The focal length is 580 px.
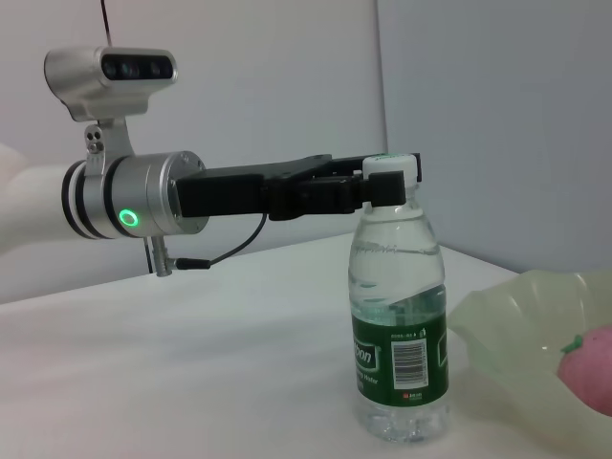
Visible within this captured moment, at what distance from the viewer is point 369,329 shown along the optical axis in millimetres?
348

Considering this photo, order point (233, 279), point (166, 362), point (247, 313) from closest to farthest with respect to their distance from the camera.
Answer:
point (166, 362) < point (247, 313) < point (233, 279)

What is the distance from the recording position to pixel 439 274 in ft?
1.143

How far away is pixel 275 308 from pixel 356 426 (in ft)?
0.749

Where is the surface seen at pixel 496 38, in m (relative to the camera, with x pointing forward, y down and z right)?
(0.613, -0.202, 0.193)

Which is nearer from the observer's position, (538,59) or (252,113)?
(538,59)

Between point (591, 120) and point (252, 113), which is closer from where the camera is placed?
point (591, 120)

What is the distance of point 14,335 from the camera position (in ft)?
1.937

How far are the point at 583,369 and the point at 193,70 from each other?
0.581 m

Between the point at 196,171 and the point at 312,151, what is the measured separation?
45.1cm

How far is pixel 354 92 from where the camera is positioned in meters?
0.825

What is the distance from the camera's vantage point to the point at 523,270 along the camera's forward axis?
0.639 m

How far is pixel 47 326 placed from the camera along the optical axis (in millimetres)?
607

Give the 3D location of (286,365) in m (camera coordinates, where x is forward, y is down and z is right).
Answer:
(0.475, 0.111, -0.021)

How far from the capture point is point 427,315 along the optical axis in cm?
34.2

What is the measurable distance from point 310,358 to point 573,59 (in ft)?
1.172

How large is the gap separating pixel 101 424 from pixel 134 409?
0.081 feet

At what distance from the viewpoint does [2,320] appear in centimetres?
63.2

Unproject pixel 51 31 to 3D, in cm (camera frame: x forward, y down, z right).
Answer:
(66.7, -22.8, -29.8)

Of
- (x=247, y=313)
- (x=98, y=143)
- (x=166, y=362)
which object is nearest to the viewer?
(x=98, y=143)

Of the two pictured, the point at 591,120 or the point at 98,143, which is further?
the point at 591,120

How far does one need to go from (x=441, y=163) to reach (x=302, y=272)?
0.224 meters

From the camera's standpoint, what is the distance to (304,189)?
33.2 cm
